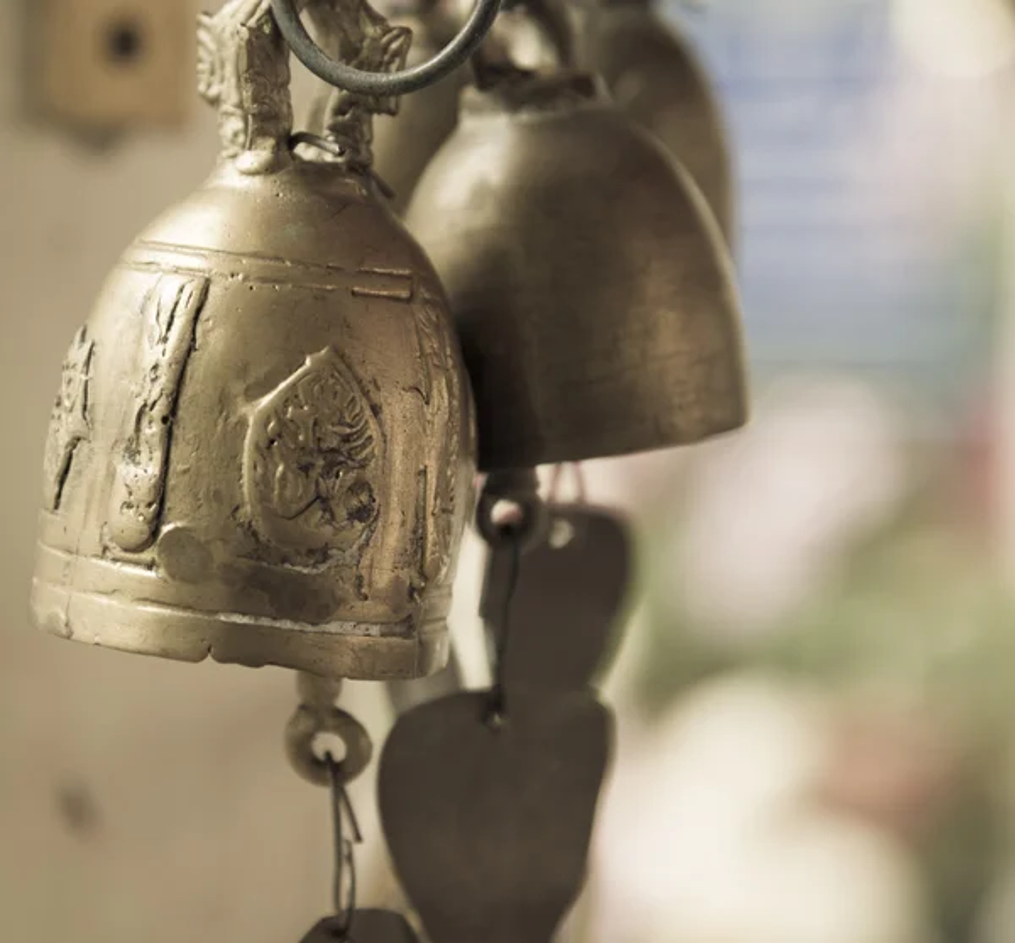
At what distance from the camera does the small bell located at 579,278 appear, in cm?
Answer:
33.7cm
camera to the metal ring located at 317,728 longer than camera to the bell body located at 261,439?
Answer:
yes
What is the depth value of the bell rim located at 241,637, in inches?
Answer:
11.4in
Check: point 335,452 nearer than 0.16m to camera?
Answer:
no
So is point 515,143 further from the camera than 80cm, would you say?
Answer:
no
